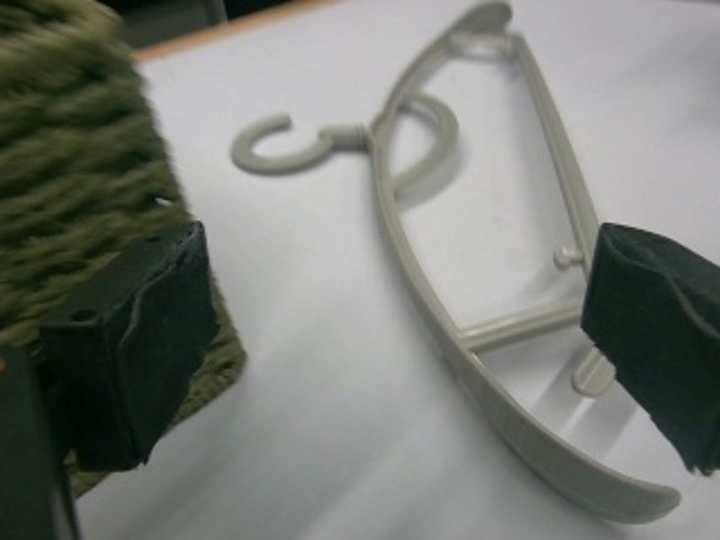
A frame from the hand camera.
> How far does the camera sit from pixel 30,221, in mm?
113 mm
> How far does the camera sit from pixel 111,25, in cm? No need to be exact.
11 cm
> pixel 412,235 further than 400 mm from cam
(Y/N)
N
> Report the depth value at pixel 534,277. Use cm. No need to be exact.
20 cm
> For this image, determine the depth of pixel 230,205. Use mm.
252 mm
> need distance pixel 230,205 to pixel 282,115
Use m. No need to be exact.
0.10 m
